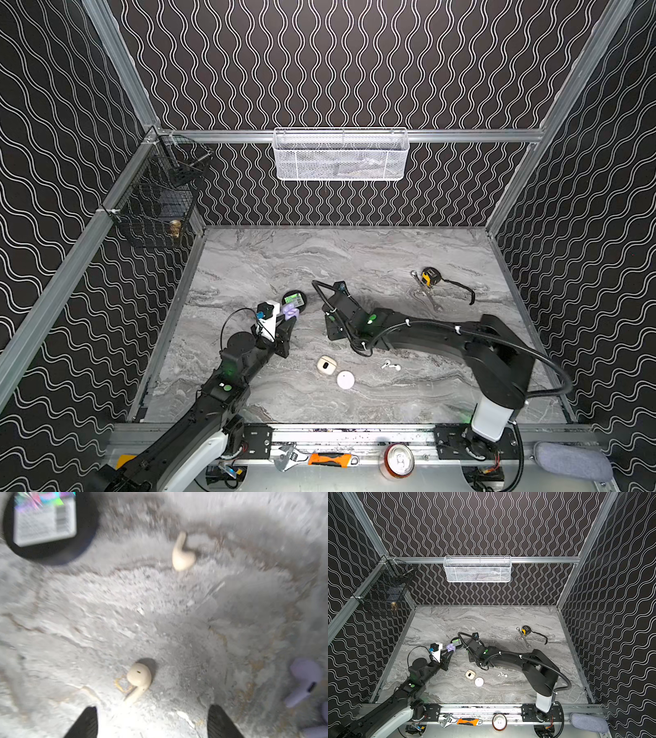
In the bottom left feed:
- Give the lateral move that would center the gripper on the shiny label seen at (50,516). A rough figure will do.
- 4in to the left
- To line the tool tip up with the shiny label seen at (50,516), do you move up or down in the image?
- up
- How much approach distance remains between the fingertips and the shiny label seen at (50,516)? A rough figure will do.
- 5in
